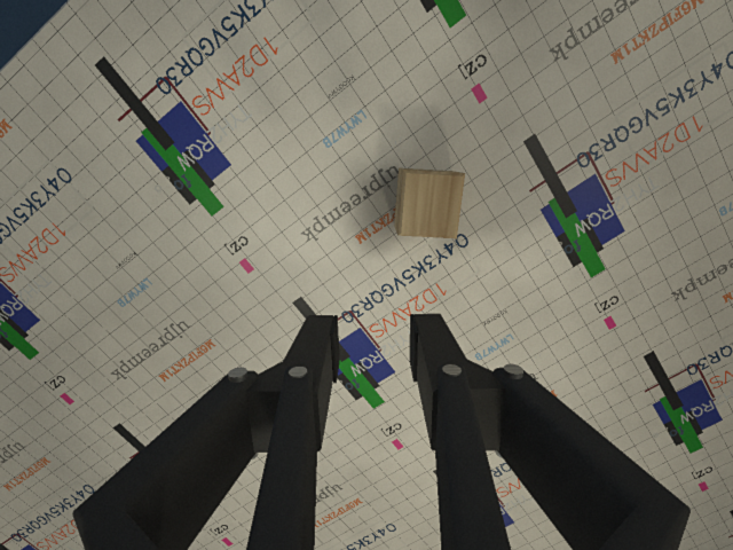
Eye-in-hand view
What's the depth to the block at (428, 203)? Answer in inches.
6.8 inches
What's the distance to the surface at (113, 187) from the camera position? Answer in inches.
7.9 inches
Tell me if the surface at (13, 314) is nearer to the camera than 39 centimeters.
Yep
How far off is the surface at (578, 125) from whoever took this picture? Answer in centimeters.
18.9 centimeters
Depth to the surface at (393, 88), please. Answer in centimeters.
18.5 centimeters
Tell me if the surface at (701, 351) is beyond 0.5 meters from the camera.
Nope
